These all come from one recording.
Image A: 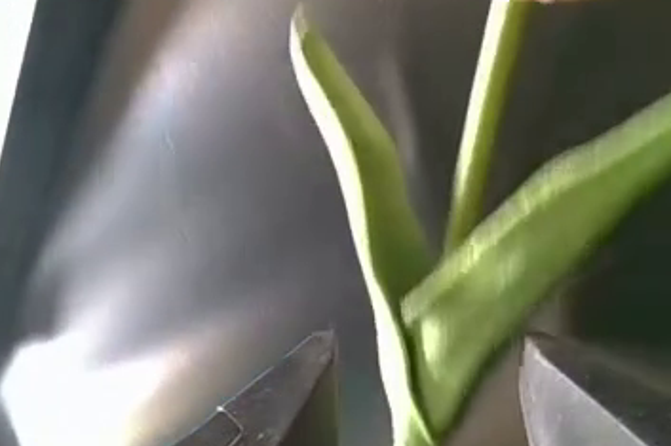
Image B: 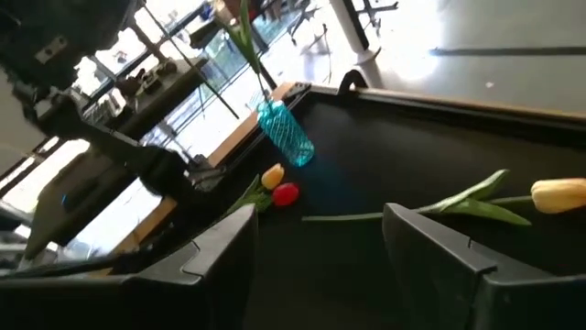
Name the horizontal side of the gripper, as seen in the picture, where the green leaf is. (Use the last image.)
Right.

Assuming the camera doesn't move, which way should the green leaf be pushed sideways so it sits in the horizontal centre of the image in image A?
Left.

